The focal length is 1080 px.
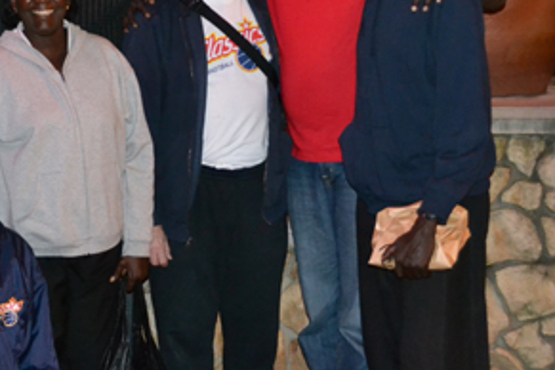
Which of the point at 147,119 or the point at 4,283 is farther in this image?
the point at 147,119

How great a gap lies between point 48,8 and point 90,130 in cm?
46

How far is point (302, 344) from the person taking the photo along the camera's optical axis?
451 cm

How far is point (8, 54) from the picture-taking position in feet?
12.4

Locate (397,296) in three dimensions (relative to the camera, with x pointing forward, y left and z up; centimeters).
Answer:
(396, -42, -40)

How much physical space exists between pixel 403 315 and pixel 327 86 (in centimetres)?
91

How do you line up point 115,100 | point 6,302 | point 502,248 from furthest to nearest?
point 502,248 > point 115,100 > point 6,302

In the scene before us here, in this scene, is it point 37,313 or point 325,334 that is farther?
point 325,334

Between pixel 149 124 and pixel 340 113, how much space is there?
0.74 m

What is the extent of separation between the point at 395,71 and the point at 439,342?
0.96 meters

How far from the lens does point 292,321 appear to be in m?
5.06

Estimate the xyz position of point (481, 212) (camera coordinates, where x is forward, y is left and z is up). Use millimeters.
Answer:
(3928, -712, -94)

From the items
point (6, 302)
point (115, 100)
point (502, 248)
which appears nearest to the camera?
point (6, 302)

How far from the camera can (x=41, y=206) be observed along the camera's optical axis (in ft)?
12.4

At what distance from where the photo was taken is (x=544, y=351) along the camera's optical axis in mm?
5059

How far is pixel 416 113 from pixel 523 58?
1.62 meters

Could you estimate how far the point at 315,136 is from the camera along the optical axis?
4218 mm

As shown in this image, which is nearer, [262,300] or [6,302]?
[6,302]

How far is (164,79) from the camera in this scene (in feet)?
13.7

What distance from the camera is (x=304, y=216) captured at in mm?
4324

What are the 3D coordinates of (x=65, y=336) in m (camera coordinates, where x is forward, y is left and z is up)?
(4.01, 0.79, -0.57)

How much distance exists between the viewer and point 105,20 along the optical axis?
4349 millimetres

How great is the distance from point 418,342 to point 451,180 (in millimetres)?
619
